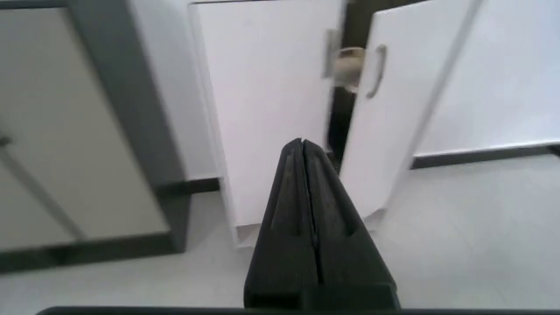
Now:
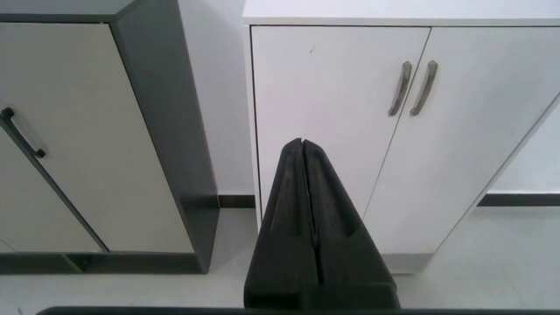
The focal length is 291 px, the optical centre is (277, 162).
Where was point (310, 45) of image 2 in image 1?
[245, 19]
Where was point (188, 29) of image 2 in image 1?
[141, 19]
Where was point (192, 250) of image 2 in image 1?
[166, 229]
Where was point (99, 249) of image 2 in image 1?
[71, 239]
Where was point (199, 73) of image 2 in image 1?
[156, 61]
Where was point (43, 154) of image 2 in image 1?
[7, 141]
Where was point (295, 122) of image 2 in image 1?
[243, 91]
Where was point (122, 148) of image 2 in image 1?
[88, 128]
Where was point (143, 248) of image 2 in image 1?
[118, 233]
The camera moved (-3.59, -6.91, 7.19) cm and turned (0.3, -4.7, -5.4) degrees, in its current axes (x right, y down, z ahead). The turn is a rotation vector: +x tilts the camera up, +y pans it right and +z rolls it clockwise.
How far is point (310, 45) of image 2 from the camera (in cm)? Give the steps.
Same point in image 1: (245, 19)
Lens distortion: small
Corrected for the turn = (245, 19) rotated by (-0.3, 4.7, 5.4) degrees = (282, 20)
Parallax in x = 282 - 310 = -28 px
Pixels from centre = 282 - 277 = 5 px
Depth = (focal length * move right - pixels from centre * move ahead) / parallax = (291 * (-3.59) - 5 * 7.19) / (-28) = (-1044.69 - 35.95) / (-28) = -1080.64 / (-28) = 38.6 cm
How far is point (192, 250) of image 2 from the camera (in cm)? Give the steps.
Same point in image 1: (166, 229)
Lens distortion: small
Corrected for the turn = (166, 229) rotated by (-0.3, 4.7, 5.4) degrees = (187, 219)
Parallax in y = 219 - 250 = -31 px
Pixels from centre = 219 - 162 = 57 px
Depth = (focal length * move down - pixels from centre * move ahead) / parallax = (291 * (-6.91) - 57 * 7.19) / (-31) = (-2010.81 - 409.83) / (-31) = -2420.64 / (-31) = 78.1 cm
